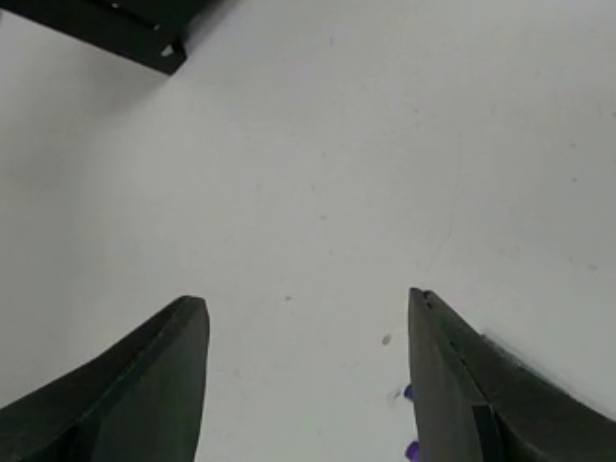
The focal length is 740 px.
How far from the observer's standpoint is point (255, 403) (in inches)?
16.16

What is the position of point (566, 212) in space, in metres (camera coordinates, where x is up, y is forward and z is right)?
(0.008, 0.308, 0.109)

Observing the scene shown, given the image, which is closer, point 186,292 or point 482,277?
point 482,277

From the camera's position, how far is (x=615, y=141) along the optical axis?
299 millimetres

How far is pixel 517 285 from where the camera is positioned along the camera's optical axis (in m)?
0.32

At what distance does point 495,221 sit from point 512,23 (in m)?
0.09

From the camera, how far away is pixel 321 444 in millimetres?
375

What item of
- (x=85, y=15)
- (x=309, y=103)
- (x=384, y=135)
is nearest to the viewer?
(x=384, y=135)

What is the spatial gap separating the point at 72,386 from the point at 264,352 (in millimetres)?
319

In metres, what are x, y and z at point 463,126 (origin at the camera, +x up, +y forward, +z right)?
(0.050, 0.350, 0.074)

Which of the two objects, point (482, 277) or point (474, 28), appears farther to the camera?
point (474, 28)

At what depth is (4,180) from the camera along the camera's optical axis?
665 mm

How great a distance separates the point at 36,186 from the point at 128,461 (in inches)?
22.49

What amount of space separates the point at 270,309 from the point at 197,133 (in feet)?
0.46

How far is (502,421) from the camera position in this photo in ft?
0.27

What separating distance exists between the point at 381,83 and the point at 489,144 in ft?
0.26

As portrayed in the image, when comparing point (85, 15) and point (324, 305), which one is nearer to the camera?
point (324, 305)

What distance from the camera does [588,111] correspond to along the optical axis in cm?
30.8

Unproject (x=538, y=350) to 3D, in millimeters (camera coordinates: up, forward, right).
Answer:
(-50, 306, 96)

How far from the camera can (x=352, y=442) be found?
36.2cm

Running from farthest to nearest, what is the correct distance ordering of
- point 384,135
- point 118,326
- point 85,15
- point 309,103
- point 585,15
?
point 118,326 → point 85,15 → point 309,103 → point 384,135 → point 585,15

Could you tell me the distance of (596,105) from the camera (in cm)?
30.6

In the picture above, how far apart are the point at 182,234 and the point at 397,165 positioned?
17.0 cm
